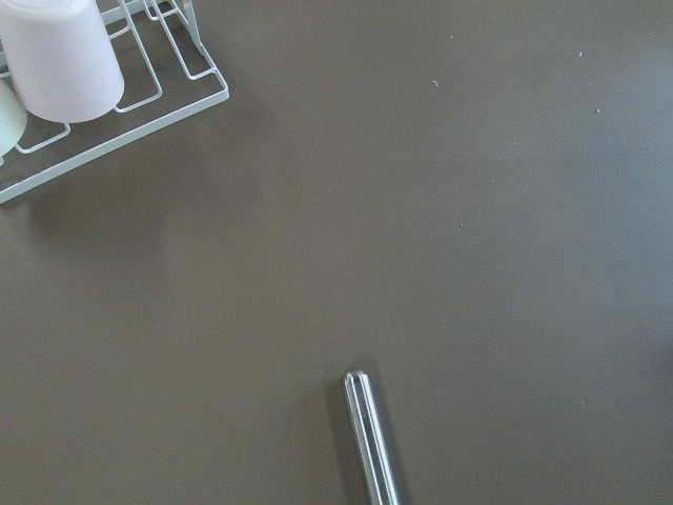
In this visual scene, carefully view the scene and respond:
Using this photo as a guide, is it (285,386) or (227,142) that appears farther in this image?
(227,142)

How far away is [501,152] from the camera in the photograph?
48.9cm

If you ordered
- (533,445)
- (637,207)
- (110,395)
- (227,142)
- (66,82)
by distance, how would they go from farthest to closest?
(637,207)
(227,142)
(533,445)
(110,395)
(66,82)

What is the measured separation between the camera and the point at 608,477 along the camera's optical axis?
1.350 ft

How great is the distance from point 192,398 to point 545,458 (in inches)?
11.64

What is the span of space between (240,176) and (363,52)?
187 millimetres

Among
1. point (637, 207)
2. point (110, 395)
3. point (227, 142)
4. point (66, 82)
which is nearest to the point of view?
point (66, 82)

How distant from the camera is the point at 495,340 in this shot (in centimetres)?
43.3

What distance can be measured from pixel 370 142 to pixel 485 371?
23.7cm

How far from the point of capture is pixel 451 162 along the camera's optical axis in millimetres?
479

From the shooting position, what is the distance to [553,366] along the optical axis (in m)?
0.43

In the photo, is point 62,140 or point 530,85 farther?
point 530,85

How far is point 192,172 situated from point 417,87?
0.787ft

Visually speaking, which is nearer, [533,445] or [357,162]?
[533,445]

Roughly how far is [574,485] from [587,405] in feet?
0.22

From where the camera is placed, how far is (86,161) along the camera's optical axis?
1.426 ft

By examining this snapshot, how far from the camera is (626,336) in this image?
0.45 meters

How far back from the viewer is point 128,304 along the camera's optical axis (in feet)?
1.33

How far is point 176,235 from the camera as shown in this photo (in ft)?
1.40

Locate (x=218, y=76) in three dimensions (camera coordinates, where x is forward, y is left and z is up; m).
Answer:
(0.471, 0.114, 0.172)

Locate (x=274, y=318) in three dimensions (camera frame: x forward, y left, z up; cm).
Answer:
(41.6, 5.3, -5.3)

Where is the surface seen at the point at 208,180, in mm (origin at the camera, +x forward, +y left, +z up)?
(444, 116, 68)

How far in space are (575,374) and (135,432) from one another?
1.225 feet
